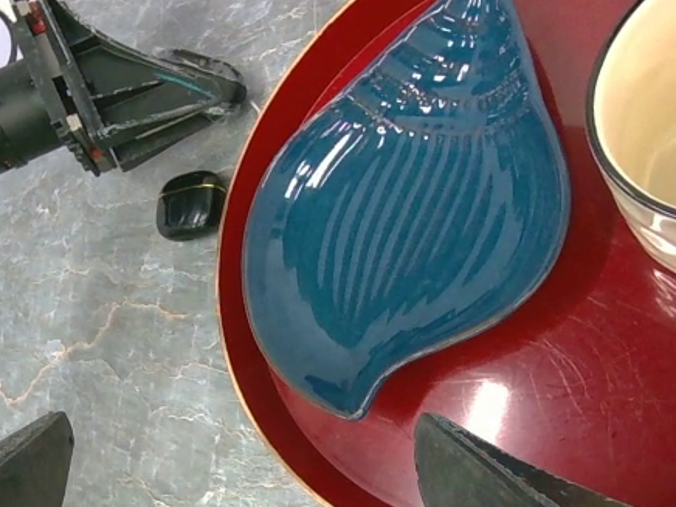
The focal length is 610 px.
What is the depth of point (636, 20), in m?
0.180
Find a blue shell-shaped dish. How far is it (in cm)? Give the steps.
Location: (410, 217)
Opposite edges: (264, 353), (540, 94)
Span in pixels = √((540 − 264)² + (353 − 94)²) = 378 px
Real span ≈ 16.9 cm
Distance = focal length × real span / span in pixels = 610 × 16.9 / 378 = 27.3 cm
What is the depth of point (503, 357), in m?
0.270
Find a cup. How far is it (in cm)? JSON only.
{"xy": [667, 96], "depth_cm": 20.3}
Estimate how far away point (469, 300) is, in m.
0.255
